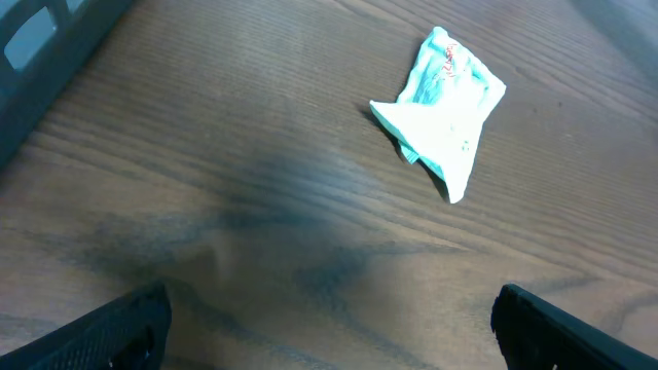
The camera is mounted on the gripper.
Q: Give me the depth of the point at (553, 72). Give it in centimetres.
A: about 33.3 centimetres
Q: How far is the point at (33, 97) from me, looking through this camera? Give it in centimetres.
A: about 15.4 centimetres
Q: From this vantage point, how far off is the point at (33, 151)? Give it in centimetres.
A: about 16.0 centimetres
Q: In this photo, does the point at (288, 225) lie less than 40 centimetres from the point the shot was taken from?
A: yes
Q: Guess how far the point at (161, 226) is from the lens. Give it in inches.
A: about 6.6 inches
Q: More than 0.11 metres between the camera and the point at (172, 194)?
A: yes
